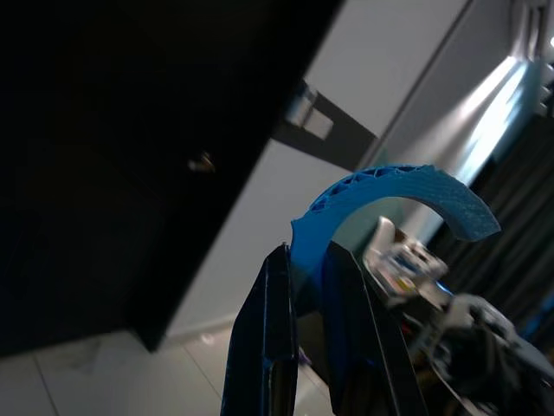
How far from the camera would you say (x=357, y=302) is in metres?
0.08

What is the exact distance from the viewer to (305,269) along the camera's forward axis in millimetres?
97

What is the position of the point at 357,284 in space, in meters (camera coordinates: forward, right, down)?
(0.086, 0.020, 0.020)

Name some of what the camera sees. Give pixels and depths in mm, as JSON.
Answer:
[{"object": "curved blue latticed plastic strip", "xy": [389, 191], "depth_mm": 100}]

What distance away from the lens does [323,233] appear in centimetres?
9.8

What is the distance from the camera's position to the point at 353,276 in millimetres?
88

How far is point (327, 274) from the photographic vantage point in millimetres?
94

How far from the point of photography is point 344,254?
0.315 ft

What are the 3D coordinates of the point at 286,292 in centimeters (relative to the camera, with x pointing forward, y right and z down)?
(8.3, 0.2, 2.1)

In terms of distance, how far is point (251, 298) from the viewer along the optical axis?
83mm

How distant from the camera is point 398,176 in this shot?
100 mm
